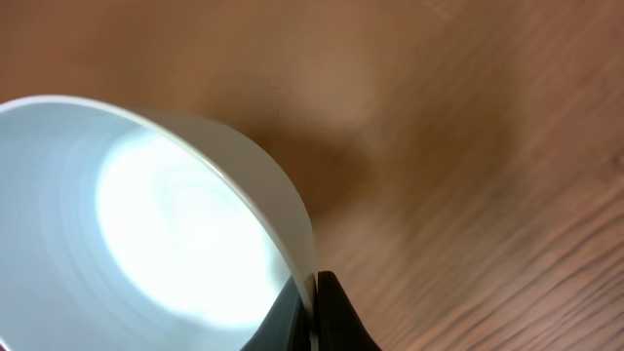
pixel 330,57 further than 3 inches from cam Yes
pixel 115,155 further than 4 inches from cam Yes
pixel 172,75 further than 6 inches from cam Yes
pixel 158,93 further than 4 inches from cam Yes
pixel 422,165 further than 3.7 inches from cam Yes
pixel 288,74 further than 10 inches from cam No
